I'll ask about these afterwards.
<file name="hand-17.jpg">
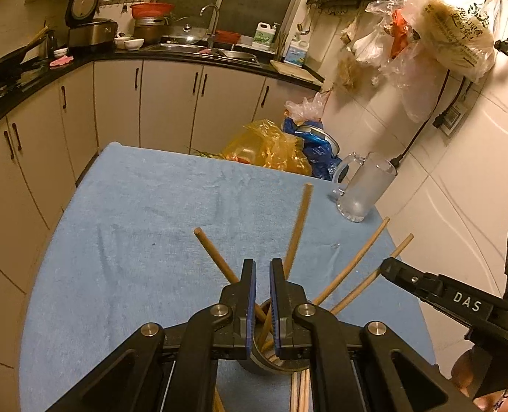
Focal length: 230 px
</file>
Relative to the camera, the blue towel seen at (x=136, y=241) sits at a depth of 31.1 centimeters.
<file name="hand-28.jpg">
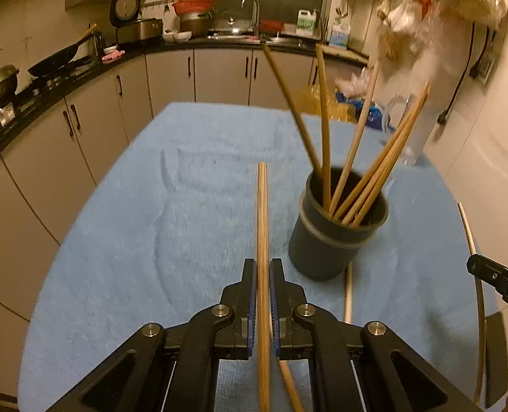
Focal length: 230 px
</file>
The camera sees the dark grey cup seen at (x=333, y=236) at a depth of 19.1 centimeters.
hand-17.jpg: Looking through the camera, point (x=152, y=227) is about 33.6 centimeters away.
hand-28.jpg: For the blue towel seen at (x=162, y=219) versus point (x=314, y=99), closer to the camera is the blue towel seen at (x=162, y=219).
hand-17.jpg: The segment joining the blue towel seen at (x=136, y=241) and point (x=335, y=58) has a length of 130.3 centimeters.
